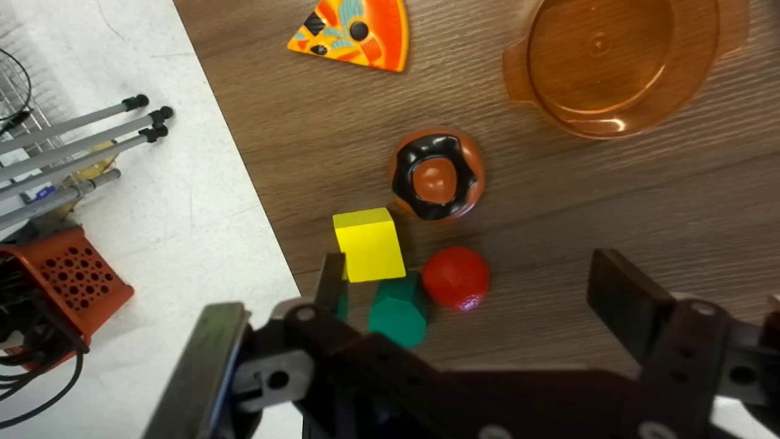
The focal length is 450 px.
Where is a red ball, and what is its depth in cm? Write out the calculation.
Pixel: (456, 278)
Opposite edges: (421, 275), (489, 280)
Span in the image = sqrt((489 - 421)^2 + (280 - 275)^2) = 68 px
Physical span: about 4.3 cm
Depth = focal length * physical span / span in the image = 450 * 4.3 / 68 = 28.5 cm
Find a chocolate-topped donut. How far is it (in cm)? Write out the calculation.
Pixel: (435, 174)
Opposite edges: (391, 180), (483, 166)
Span in the image = sqrt((483 - 391)^2 + (180 - 166)^2) = 93 px
Physical span: about 5.4 cm
Depth = focal length * physical span / span in the image = 450 * 5.4 / 93 = 26.1 cm
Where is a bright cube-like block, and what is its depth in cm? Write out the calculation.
Pixel: (370, 247)
Opposite edges: (362, 210), (375, 280)
Span in the image = sqrt((375 - 362)^2 + (280 - 210)^2) = 71 px
Physical span: about 4.7 cm
Depth = focal length * physical span / span in the image = 450 * 4.7 / 71 = 29.8 cm
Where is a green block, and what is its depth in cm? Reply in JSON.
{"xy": [399, 311], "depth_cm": 28.4}
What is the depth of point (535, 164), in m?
0.27
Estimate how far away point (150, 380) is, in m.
1.38
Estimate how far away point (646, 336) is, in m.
0.13
